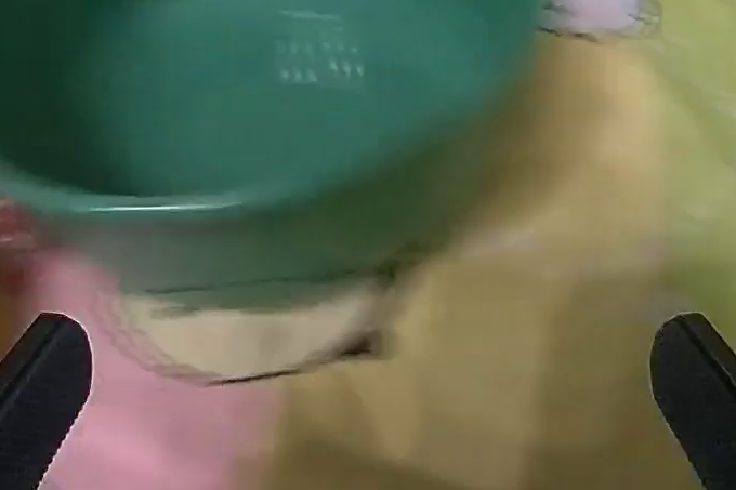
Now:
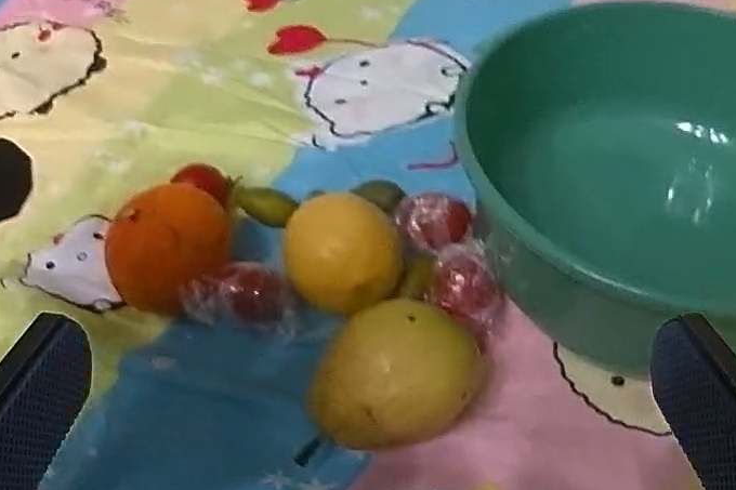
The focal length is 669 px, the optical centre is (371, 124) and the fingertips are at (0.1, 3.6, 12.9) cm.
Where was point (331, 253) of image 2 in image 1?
out of view
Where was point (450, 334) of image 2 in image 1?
out of view
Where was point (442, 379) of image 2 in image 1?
out of view
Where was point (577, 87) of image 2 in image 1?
out of view
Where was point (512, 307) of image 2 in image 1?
[47, 240]
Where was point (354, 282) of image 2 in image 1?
out of view
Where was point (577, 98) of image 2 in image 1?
out of view
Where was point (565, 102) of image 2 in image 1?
out of view
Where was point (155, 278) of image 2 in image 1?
out of view
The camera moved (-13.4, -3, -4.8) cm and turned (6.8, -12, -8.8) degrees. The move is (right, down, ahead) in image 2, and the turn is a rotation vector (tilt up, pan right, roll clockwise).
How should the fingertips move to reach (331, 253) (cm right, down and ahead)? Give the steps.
Match in image 1: out of view, so can't triangulate
Depth ~ 28.0 cm
Right of the camera = (x - centre x) * depth / focal length = (331 - 371) * 28.0 / 669 = -1.7 cm
Down from the camera = (y - centre y) * depth / focal length = (253 - 124) * 28.0 / 669 = 5.4 cm
From the fingertips = (right, down, depth) - fingertips = (-1.7, 5.4, 28.0) - (0.1, 3.6, 12.9) = (-1.8, 1.8, 15.1) cm
Between the fingers? no
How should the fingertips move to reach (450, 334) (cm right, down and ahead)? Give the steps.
Match in image 1: out of view, so can't triangulate
Depth ~ 23.6 cm
Right of the camera ~ 2.9 cm
Down from the camera ~ 7.7 cm
From the fingertips = (right, down, depth) - fingertips = (2.9, 7.7, 23.6) - (0.1, 3.6, 12.9) = (2.8, 4.1, 10.7) cm
Between the fingers? no
